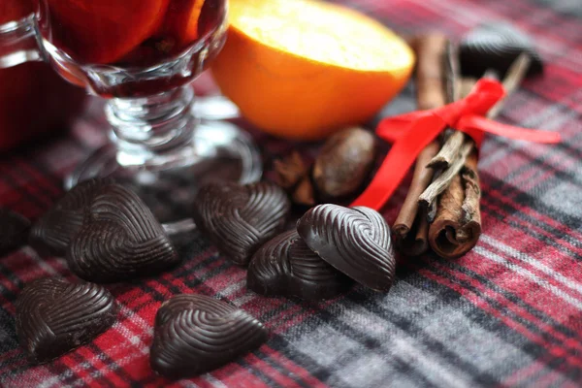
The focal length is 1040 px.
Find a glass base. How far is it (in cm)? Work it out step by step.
Pixel: (180, 170)
Endpoints: (68, 187), (260, 156)
Size in pixels = sqrt((260 - 68)^2 + (187 - 156)^2) = 194 px
Real size: about 6.9 cm
Depth = focal length * real size / size in pixels = 1040 * 6.9 / 194 = 37.0 cm
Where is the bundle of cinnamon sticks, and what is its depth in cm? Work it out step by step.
Pixel: (445, 160)
Endpoints: (437, 253), (445, 36)
Size in pixels = sqrt((445 - 437)^2 + (253 - 36)^2) = 217 px
Real size: about 6.8 cm
Depth = focal length * real size / size in pixels = 1040 * 6.8 / 217 = 32.6 cm
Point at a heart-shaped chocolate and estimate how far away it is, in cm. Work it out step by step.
Pixel: (201, 336)
Endpoints: (151, 344), (262, 325)
Size in pixels = sqrt((262 - 151)^2 + (344 - 325)^2) = 113 px
Real size: about 3.2 cm
Depth = focal length * real size / size in pixels = 1040 * 3.2 / 113 = 29.5 cm
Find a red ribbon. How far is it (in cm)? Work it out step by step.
Pixel: (431, 127)
Endpoints: (351, 205), (504, 94)
Size in pixels = sqrt((504 - 351)^2 + (205 - 94)^2) = 189 px
Real size: about 6.2 cm
Depth = focal length * real size / size in pixels = 1040 * 6.2 / 189 = 34.1 cm
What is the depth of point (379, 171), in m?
0.339
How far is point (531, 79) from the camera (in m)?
0.398
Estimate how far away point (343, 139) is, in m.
0.343
